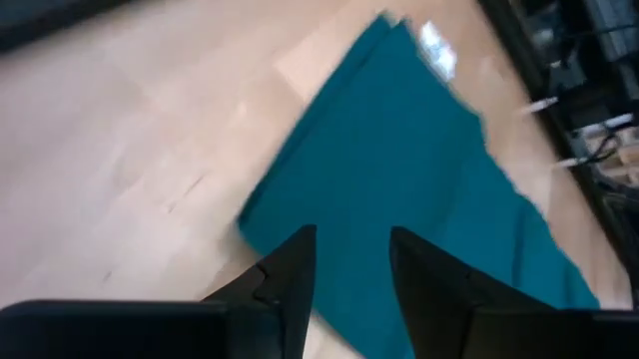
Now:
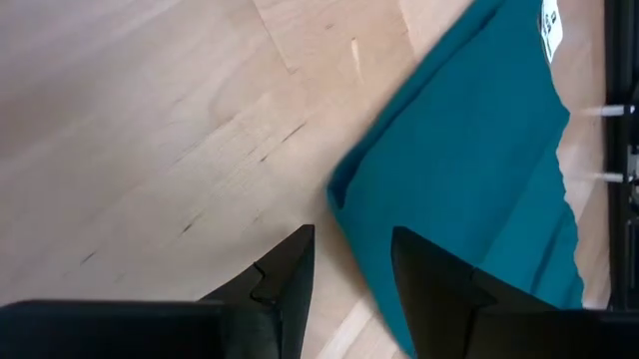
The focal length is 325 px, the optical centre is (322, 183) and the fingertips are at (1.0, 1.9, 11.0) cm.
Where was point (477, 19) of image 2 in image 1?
[356, 62]
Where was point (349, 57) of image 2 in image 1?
[238, 115]
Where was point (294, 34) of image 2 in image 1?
[181, 107]
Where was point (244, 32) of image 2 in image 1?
[136, 113]
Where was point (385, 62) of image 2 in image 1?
[275, 112]
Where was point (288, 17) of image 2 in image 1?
[173, 96]
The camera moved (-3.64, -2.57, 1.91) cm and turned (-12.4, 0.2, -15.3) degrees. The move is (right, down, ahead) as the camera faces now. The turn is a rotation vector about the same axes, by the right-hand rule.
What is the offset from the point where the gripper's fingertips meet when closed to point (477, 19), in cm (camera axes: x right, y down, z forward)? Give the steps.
Match in image 1: (356, 62)
Lens distortion: small
Corrected for the turn = (356, 62) rotated by (12.4, -0.2, 15.3) degrees = (403, -10)
Parallax in x = 403 - 477 = -74 px
Pixels from centre = 403 - 322 = 81 px
Depth = (focal length · move right - pixels from centre · move ahead) / parallax = (325 · (-3.64) - 81 · 1.91) / (-74) = (-1183 - 154.71) / (-74) = -1337.71 / (-74) = 18.1 cm
Right of the camera ≈ 8.8 cm
Down from the camera ≈ -9.3 cm
Offset = (right, down, depth) - fingertips = (8.8, -9.3, 18.1) - (1.0, 1.9, 11.0) = (7.8, -11.2, 7.1) cm
Would closing now pinch that exact spot? no
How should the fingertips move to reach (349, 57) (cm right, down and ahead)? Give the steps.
Match in image 1: (238, 115)
Lens distortion: small
Corrected for the turn = (238, 115) rotated by (12.4, -0.2, 15.3) degrees = (262, 15)
Parallax in x = 262 - 349 = -87 px
Pixels from centre = 262 - 322 = -60 px
Depth = (focal length · move right - pixels from centre · move ahead) / parallax = (325 · (-3.64) - (-60) · 1.91) / (-87) = (-1183 - (-114.6)) / (-87) = -1068.4 / (-87) = 12.3 cm
Right of the camera = (x - centre x) · depth / focal length = (349 - 322) · 12.3 / 325 = 1.0 cm
Down from the camera = (y - centre y) · depth / focal length = (57 - 183) · 12.3 / 325 = -4.8 cm
Offset = (right, down, depth) - fingertips = (1.0, -4.8, 12.3) - (1.0, 1.9, 11.0) = (0.0, -6.7, 1.3) cm
Would closing now pinch that exact spot? no
